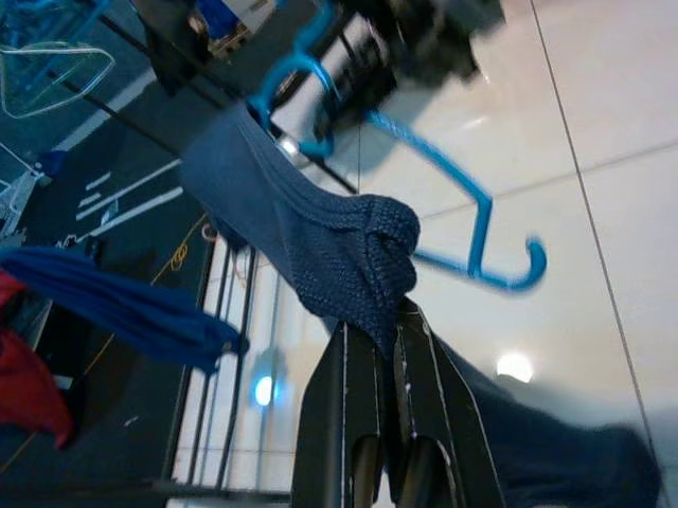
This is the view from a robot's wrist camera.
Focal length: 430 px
The camera is separated from the point at <298, 196> by 13.0 centimetres.
Straight-line distance, the navy garment at <355, 270> to the point at <418, 396>: 3.2 centimetres.
Along the camera's viewing axis, the navy garment at <355, 270> is 9.3 centimetres out.
The depth at the point at <418, 396> is 7.1 centimetres.
Of the two, the point at <307, 447> and the point at <658, 447>, the one nearest the camera is the point at <307, 447>.
Going straight from the point at <323, 312> to the point at <658, 447> covers 81.7 centimetres.
Looking through the camera, the point at <413, 491> is about 6.5 centimetres away.
